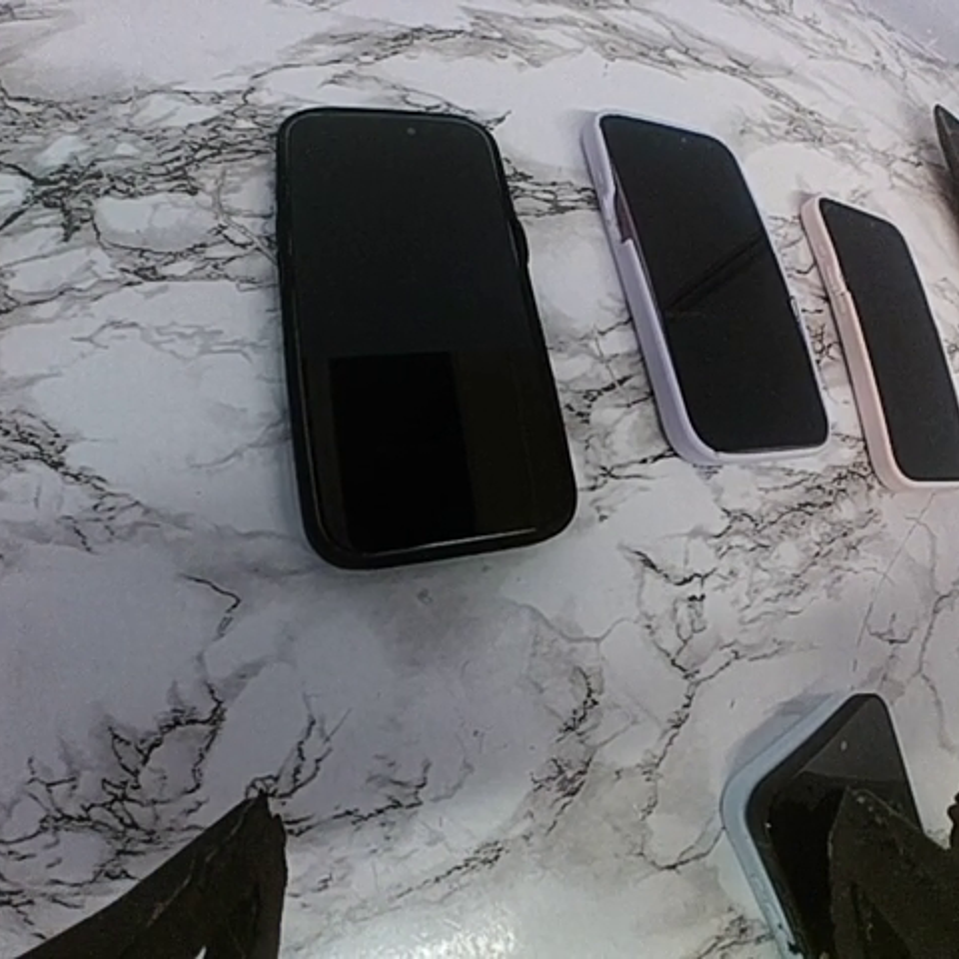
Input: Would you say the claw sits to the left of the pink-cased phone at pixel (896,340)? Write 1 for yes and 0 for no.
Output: 1
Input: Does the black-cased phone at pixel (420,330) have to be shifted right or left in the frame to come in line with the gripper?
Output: Right.
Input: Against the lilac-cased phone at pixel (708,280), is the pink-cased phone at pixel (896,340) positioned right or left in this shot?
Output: Right.
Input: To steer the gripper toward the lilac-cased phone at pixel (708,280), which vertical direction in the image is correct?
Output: Up.
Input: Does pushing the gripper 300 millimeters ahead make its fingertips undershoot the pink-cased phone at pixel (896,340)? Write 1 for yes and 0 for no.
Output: 0
